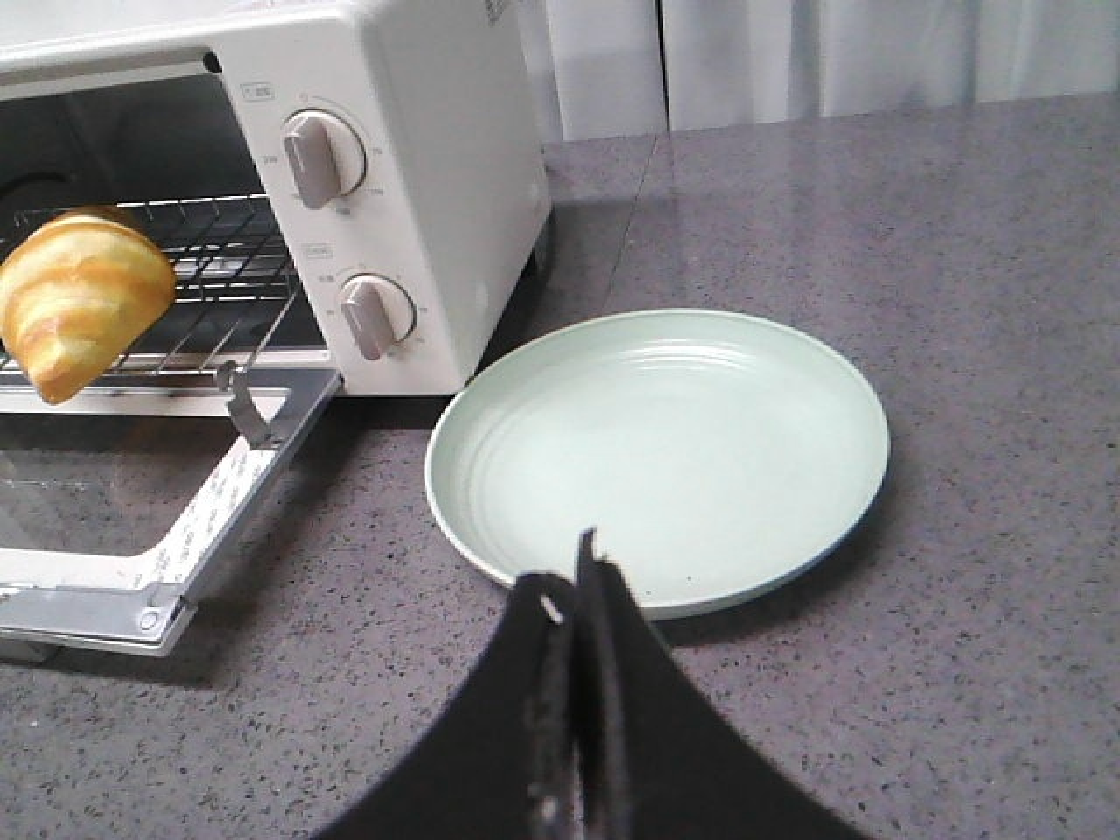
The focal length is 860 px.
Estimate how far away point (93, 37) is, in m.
0.34
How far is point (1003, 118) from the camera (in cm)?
63.5
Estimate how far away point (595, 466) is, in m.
0.39
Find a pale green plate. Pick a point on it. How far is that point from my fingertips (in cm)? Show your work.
Where the fingertips would meet: pixel (576, 636), depth ≈ 11.7 cm
Pale green plate: pixel (664, 455), depth ≈ 39.1 cm
Forward = object depth - fingertip depth = 39.1 - 11.7 = 27.4 cm
Right of the fingertips ≈ 4.7 cm
Down from the fingertips ≈ -0.6 cm
Distance = √(forward² + right² + down²) = √(27.4² + 4.7² + (-0.6)²) = 27.8 cm
